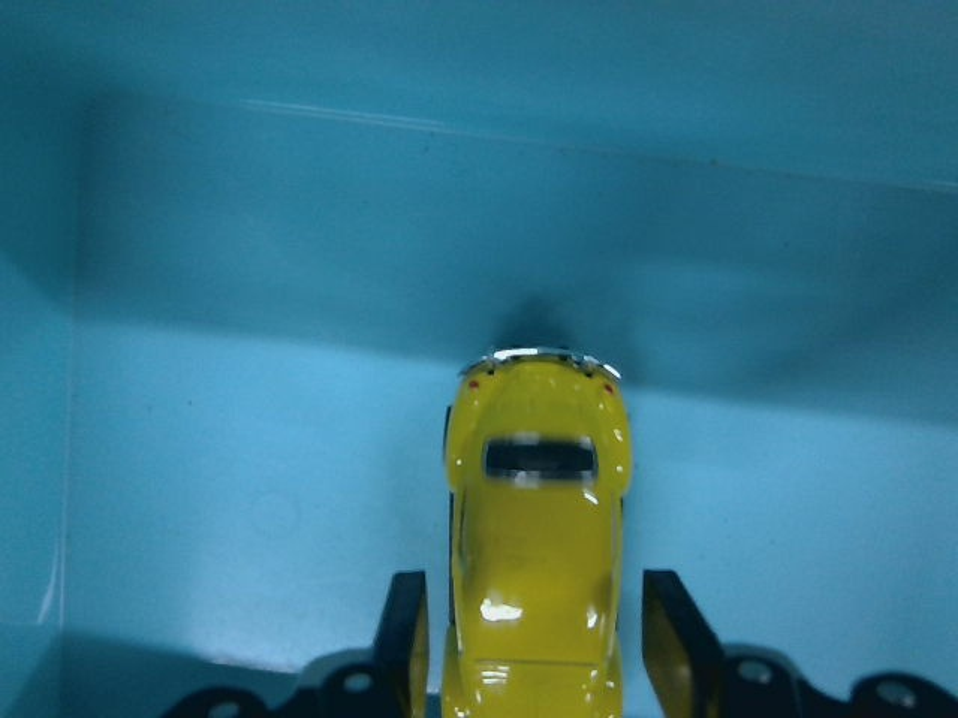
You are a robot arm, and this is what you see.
To get the car at pixel (536,452) straight ahead of the gripper, up or down in its camera view? Answer: up
